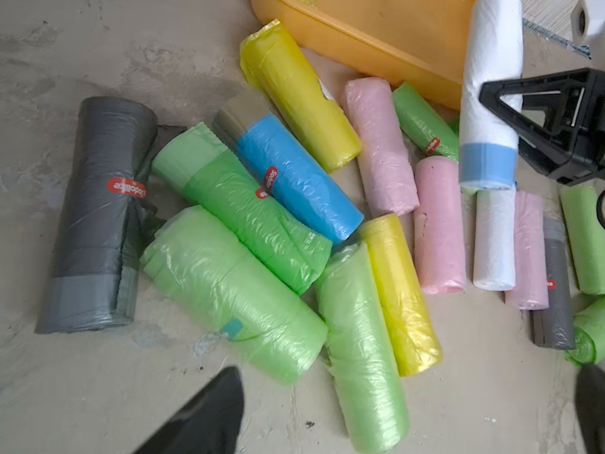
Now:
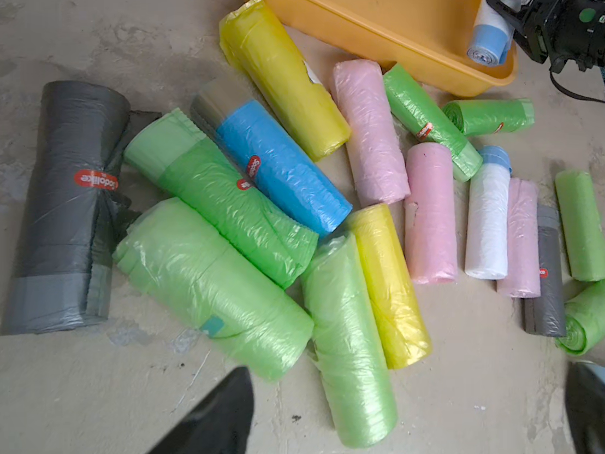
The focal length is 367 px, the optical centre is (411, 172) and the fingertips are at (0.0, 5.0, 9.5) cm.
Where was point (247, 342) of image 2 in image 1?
[264, 344]
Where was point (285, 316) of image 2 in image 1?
[300, 321]
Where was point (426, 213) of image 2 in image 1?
[435, 224]
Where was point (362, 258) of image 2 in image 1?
[374, 266]
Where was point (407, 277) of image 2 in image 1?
[417, 285]
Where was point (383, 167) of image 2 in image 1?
[393, 179]
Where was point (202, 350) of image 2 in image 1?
[220, 354]
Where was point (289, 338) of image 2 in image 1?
[305, 341]
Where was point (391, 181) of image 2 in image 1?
[401, 192]
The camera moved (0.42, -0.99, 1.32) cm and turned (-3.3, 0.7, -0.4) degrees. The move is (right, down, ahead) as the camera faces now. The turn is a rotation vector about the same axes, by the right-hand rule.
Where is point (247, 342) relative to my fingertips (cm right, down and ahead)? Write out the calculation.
Match in image 1: (264, 344)
Lens distortion: small
Corrected for the turn = (264, 344) rotated by (3.3, -0.7, 0.4) degrees = (261, 319)
Disparity in y = 319 − 342 = -23 px
Pixels from centre = 319 − 172 = 147 px
Depth = (focal length × move down − pixels from centre × move ahead) / disparity = (367 × (-0.99) − 147 × 1.32) / (-23) = (-363.33 − 194.04) / (-23) = -557.37 / (-23) = 24.2 cm
Right of the camera ≈ -10.9 cm
Down from the camera ≈ 10.5 cm
From the fingertips = (right, down, depth) − fingertips = (-10.9, 10.5, 24.2) − (0.0, 5.0, 9.5) = (-10.9, 5.5, 14.7) cm
Between the fingers? no
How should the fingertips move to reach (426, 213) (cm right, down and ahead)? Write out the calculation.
Match in image 1: (435, 224)
Lens distortion: small, but non-square pixels can throw off triangulation
Depth by eye ≈ 35.9 cm
Right of the camera ≈ 1.4 cm
Down from the camera ≈ 3.8 cm
From the fingertips = (right, down, depth) − fingertips = (1.4, 3.8, 35.9) − (0.0, 5.0, 9.5) = (1.4, -1.2, 26.4) cm
Between the fingers? no
